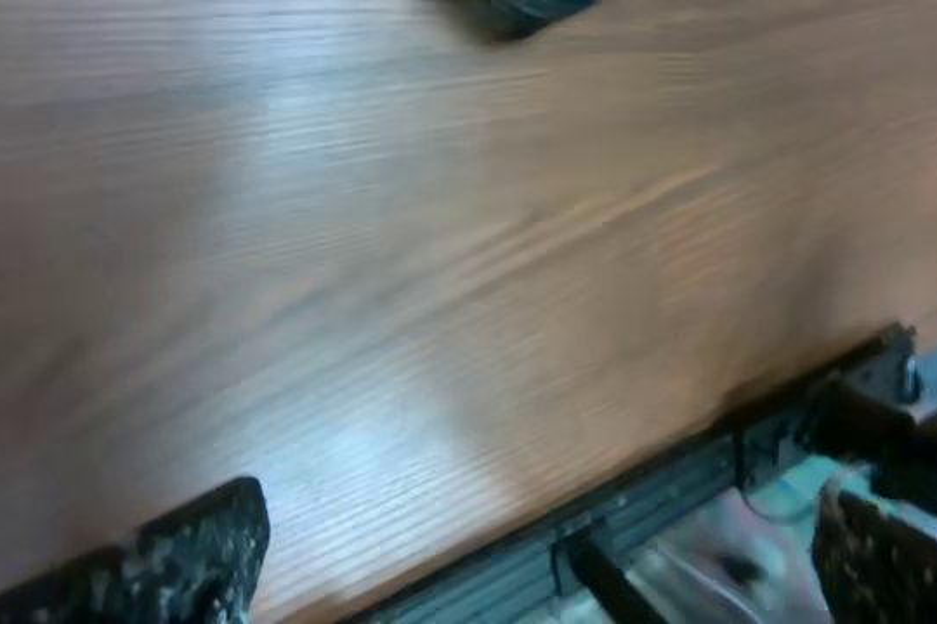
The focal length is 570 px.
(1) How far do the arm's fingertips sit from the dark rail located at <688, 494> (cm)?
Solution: 37.4 centimeters.
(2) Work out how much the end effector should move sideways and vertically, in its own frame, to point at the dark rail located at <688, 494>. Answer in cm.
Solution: Right 10.8 centimeters and down 24.6 centimeters.
